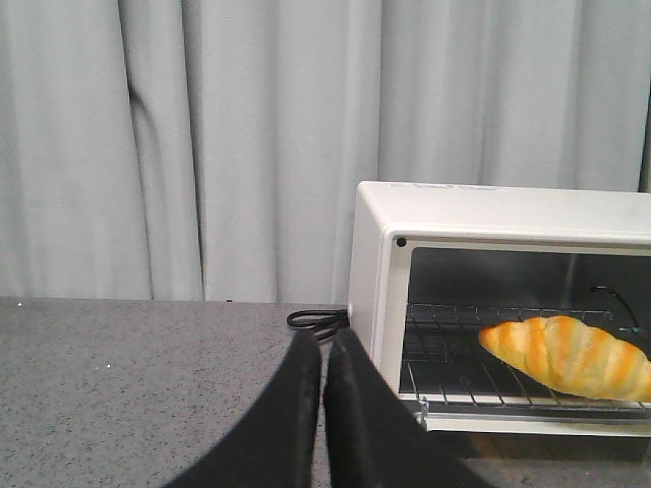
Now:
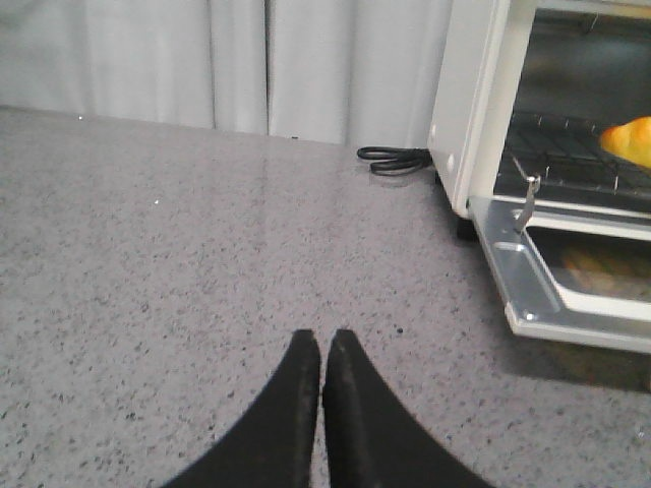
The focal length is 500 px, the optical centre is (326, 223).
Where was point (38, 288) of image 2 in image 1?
out of view
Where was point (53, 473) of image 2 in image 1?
out of view
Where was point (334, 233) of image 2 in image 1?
hidden
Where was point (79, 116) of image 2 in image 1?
[19, 300]
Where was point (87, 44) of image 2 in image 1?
[26, 233]
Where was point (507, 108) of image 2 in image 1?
[398, 333]
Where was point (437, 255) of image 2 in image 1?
hidden
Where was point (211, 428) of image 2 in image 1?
out of view
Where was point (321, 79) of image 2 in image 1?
[251, 251]
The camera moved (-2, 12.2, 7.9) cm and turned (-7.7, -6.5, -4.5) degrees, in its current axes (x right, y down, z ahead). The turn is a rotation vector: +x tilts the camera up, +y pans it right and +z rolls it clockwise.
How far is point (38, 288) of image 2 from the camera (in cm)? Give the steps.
In image 1: out of view, so can't triangulate
Depth ≈ 29.4 cm
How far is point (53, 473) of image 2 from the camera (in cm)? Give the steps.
In image 1: out of view, so can't triangulate
Depth ≈ 18.4 cm
